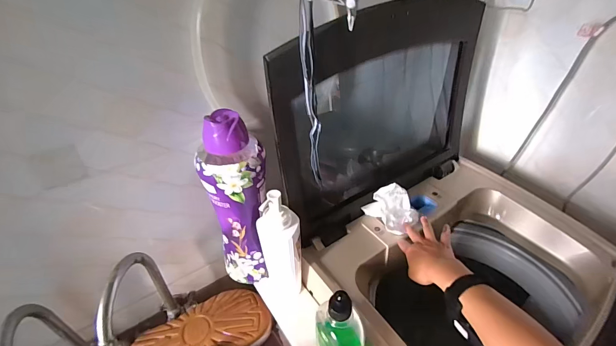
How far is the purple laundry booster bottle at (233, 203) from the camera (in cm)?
57.5
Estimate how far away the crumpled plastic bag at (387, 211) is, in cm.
67.2
